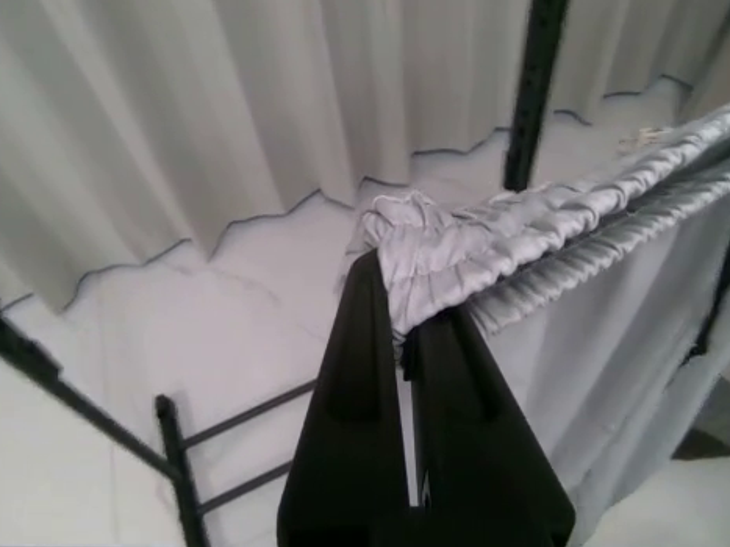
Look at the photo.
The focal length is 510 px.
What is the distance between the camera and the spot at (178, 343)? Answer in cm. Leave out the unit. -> 120.3
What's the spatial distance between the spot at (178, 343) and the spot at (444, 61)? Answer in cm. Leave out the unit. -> 95.7
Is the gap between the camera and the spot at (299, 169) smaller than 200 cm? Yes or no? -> Yes.
